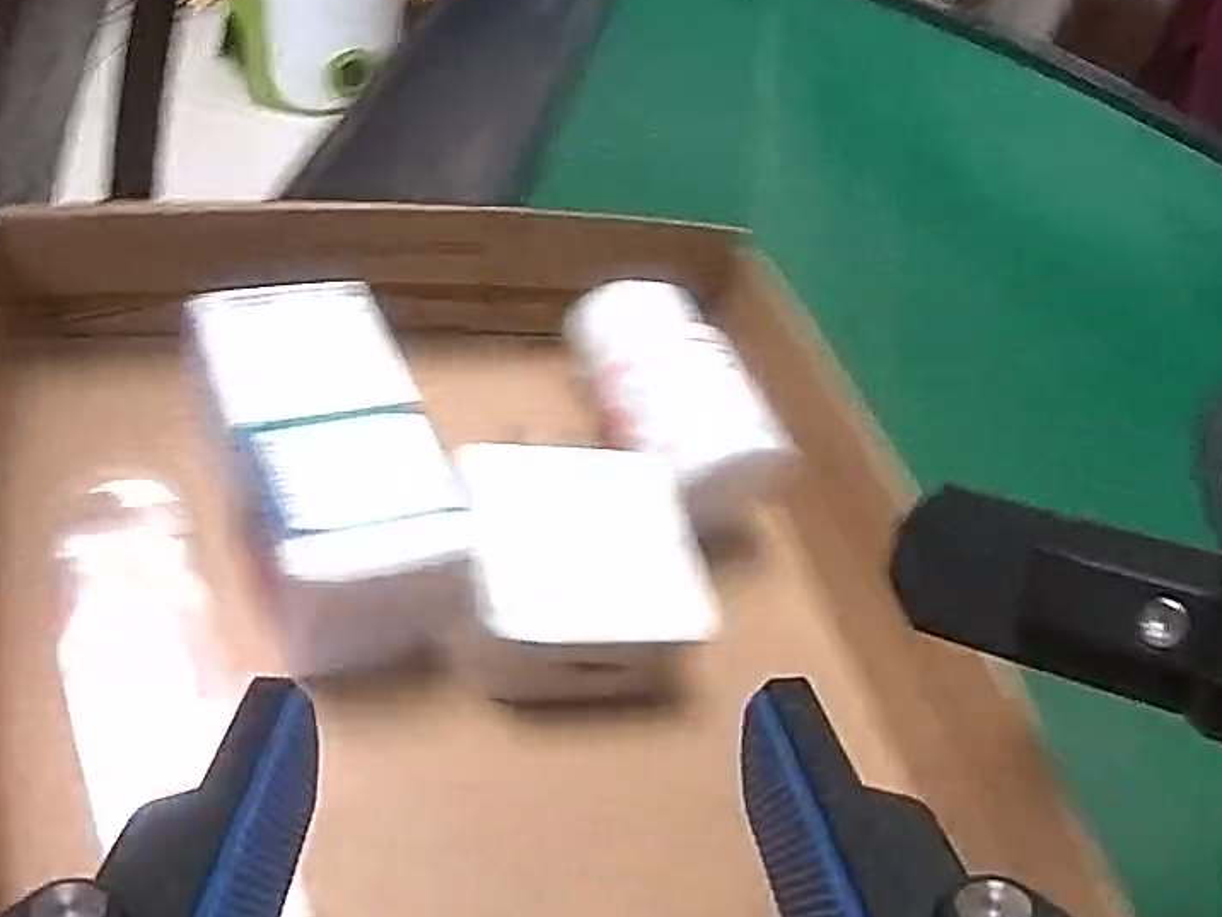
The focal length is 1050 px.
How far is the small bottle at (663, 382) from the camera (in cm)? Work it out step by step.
Physical span ~ 6.7 cm
Edges: (603, 285), (745, 512)
Apparent span = sqrt((745 - 603)**2 + (512 - 285)**2) = 268 px
Depth = focal length * physical span / apparent span = 1050 * 6.7 / 268 = 26.2 cm
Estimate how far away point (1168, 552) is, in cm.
9.6
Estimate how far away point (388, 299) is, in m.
0.266
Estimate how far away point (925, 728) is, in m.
0.223
